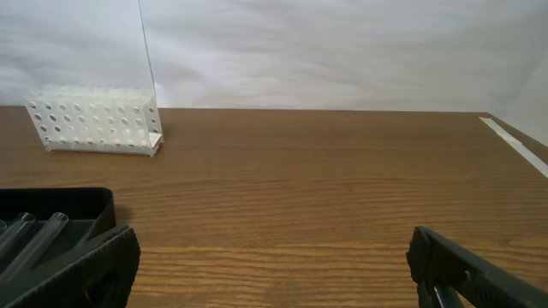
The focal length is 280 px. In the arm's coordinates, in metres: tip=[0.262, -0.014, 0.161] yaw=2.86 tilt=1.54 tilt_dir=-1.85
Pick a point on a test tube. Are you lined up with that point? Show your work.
Test tube: pixel (37, 246)
Going straight down, the gripper lands: below the picture
Offset right in the picture ≈ -0.239 m
Offset up in the picture ≈ 0.124 m
Picture right, in the arm's axes = (cos(yaw), sin(yaw)) = (cos(2.86), sin(2.86)) = (-0.961, 0.278)
Picture up, in the arm's axes = (-sin(yaw), cos(yaw)) = (-0.278, -0.961)
Move = offset right × picture right + offset up × picture up = -0.239 × (-0.961, 0.278) + 0.124 × (-0.278, -0.961) = (0.195, -0.186) m
Target = tip + move = (0.262, -0.014) + (0.195, -0.186) = (0.457, -0.200) m
Length of the move = √(0.195² + (-0.186)²) = 0.269 m
Lined up (within 0.02 m)? 0.269 ≥ 0.02, so no
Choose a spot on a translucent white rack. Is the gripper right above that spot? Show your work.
Translucent white rack: pixel (99, 119)
Going straight down, the gripper lands: below the picture
Offset right in the picture ≈ -0.266 m
Offset up in the picture ≈ 0.320 m
Picture right, in the arm's axes = (cos(yaw), sin(yaw)) = (cos(2.86), sin(2.86)) = (-0.961, 0.278)
Picture up, in the arm's axes = (-sin(yaw), cos(yaw)) = (-0.278, -0.961)
Move = offset right × picture right + offset up × picture up = -0.266 × (-0.961, 0.278) + 0.320 × (-0.278, -0.961) = (0.167, -0.381) m
Target = tip + move = (0.262, -0.014) + (0.167, -0.381) = (0.429, -0.395) m
Length of the move = √(0.167² + (-0.381)²) = 0.416 m
Lined up (within 0.02 m)? 0.416 ≥ 0.02, so no
